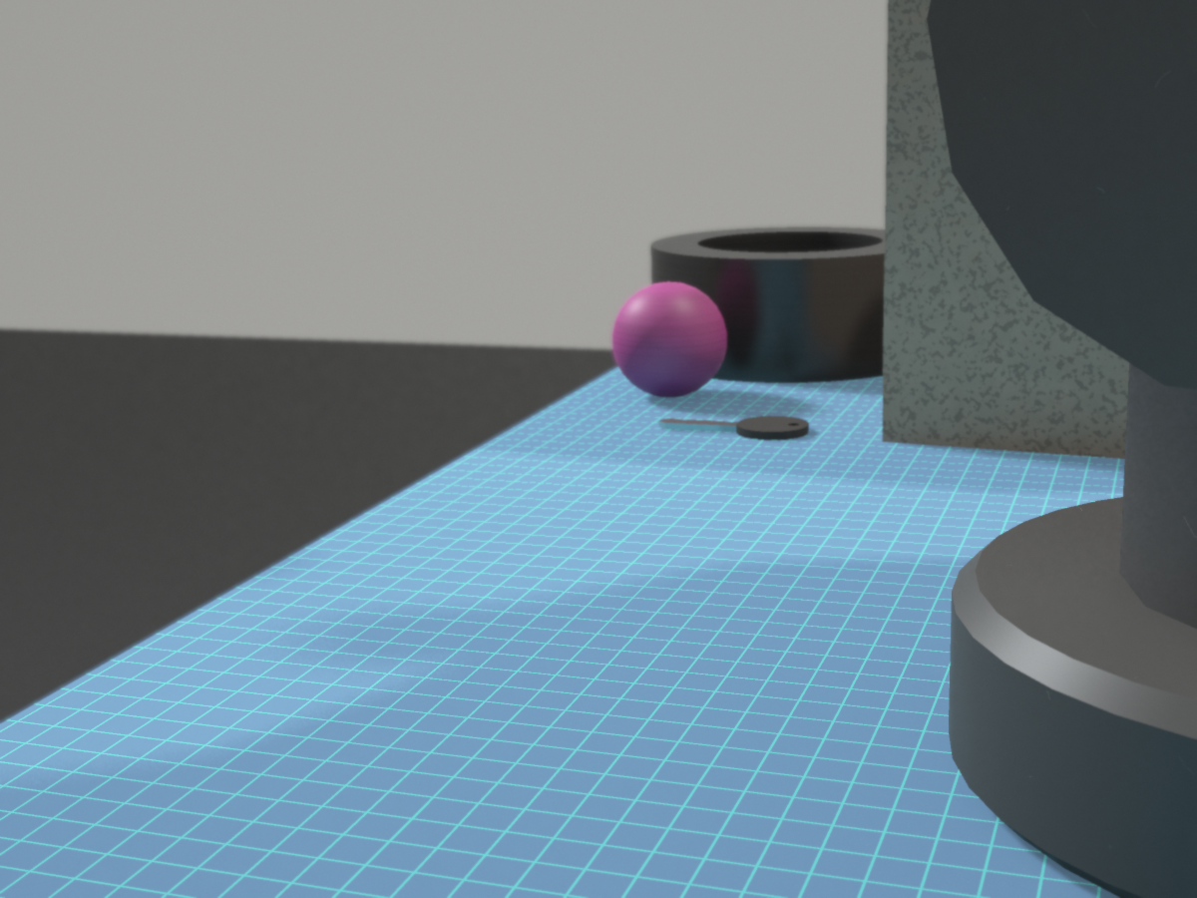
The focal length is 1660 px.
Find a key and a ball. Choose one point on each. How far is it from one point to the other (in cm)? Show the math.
Key: at (747, 427), depth ≈ 55.4 cm
Ball: at (669, 339), depth ≈ 59.5 cm
Gap across the image ≈ 4.0 cm
Depth gap = 59.5 - 55.4 = 4.1 cm
Straight-line distance = sqrt(gap across the image^2 + depth gap^2) = sqrt(4.0^2 + 4.1^2) = 5.7 cm
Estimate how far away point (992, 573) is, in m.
0.294
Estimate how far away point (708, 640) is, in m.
0.366
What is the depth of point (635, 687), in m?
0.340
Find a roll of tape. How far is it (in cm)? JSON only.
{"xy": [787, 298], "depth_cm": 63.2}
